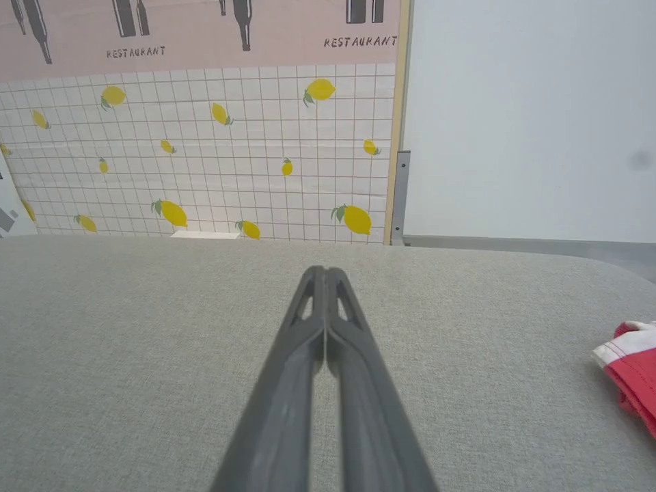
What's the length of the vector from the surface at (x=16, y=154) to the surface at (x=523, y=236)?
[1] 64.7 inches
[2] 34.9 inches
[1] 64.7 inches
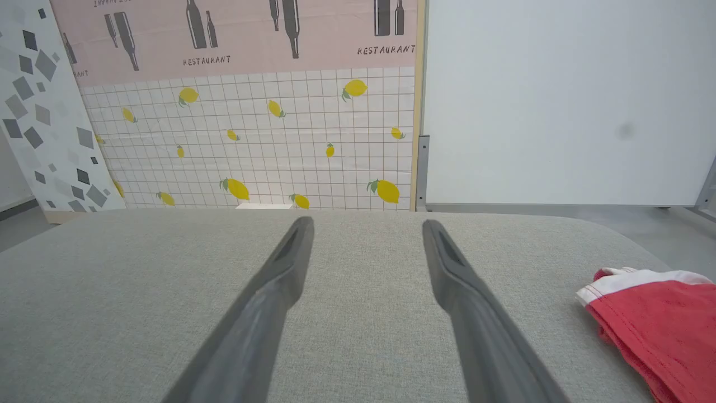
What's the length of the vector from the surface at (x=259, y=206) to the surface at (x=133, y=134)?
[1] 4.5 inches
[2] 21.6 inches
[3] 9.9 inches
[2] 21.6 inches
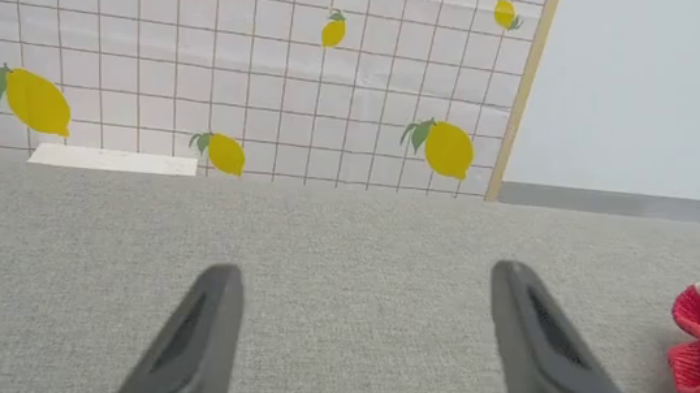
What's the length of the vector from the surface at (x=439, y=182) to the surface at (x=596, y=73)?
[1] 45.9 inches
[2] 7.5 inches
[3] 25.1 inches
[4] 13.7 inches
[4] 13.7 inches
